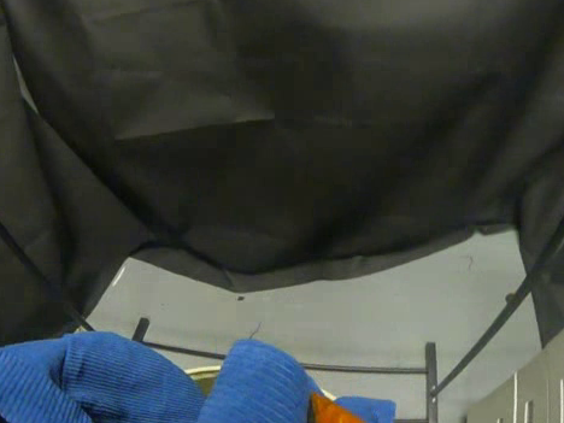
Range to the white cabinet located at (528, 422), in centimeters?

44.6 cm

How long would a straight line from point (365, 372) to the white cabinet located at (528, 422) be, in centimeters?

63.5 cm

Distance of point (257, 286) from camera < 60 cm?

No

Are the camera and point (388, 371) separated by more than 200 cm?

No

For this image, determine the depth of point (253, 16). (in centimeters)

82.0 cm

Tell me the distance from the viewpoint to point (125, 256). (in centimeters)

140.8 cm

